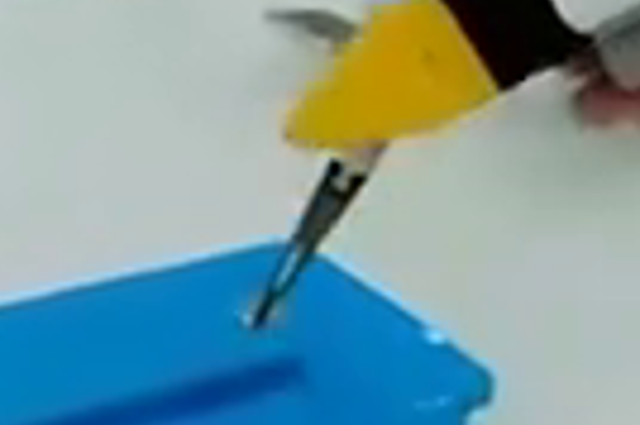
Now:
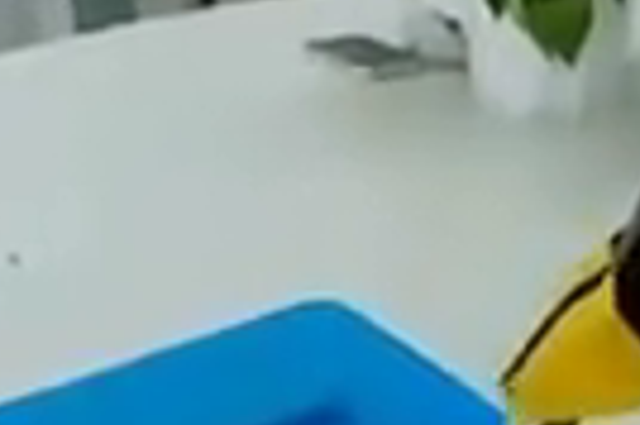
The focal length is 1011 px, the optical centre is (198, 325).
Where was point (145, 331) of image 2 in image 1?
[89, 272]
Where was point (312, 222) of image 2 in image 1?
[269, 180]
